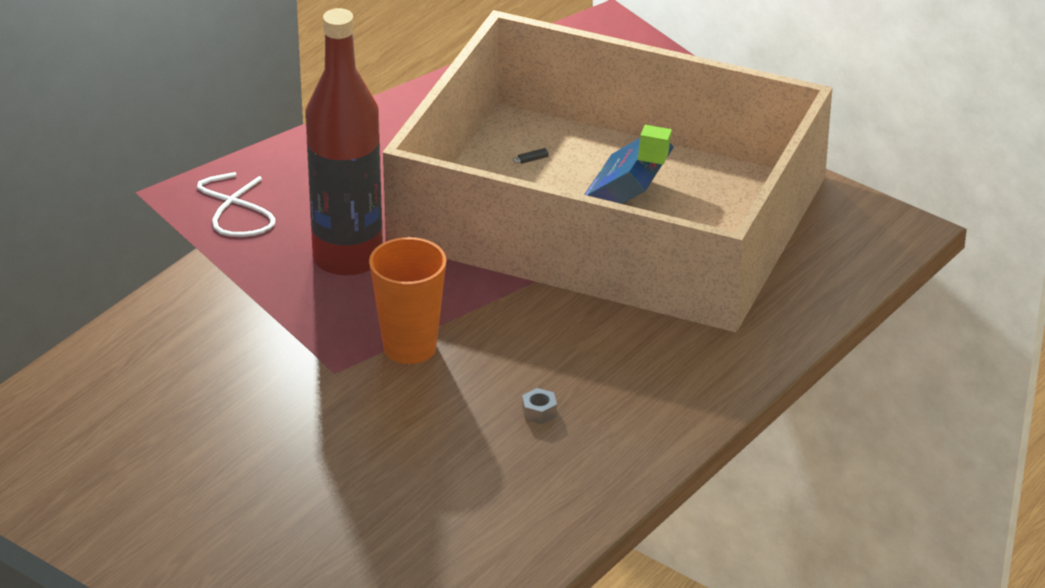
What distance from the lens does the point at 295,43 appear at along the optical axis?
3.823 m

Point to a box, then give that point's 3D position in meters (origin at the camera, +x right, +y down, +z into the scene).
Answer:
(624, 175), at (0.109, -0.127, 3.209)

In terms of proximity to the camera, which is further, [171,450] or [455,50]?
[455,50]

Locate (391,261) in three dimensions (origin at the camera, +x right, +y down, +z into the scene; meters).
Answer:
(-0.134, -0.033, 3.049)

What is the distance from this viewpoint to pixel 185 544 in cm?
284.6

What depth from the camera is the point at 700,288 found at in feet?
10.131

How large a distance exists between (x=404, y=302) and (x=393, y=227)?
221 millimetres

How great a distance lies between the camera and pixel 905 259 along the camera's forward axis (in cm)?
320.4

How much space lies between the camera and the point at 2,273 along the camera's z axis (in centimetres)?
352.8

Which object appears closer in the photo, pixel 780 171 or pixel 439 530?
pixel 439 530

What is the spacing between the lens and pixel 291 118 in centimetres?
388.0

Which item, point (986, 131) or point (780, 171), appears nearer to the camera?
point (780, 171)

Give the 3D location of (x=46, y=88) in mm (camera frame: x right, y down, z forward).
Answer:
(-551, -238, 3462)

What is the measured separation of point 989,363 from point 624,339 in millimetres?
675

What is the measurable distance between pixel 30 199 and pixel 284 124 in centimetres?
46.0

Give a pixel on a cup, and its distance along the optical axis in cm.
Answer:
(408, 296), 299.5 cm

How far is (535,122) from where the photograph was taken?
340.0 cm

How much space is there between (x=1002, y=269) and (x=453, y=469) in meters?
0.873

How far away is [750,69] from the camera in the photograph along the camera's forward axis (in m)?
3.275
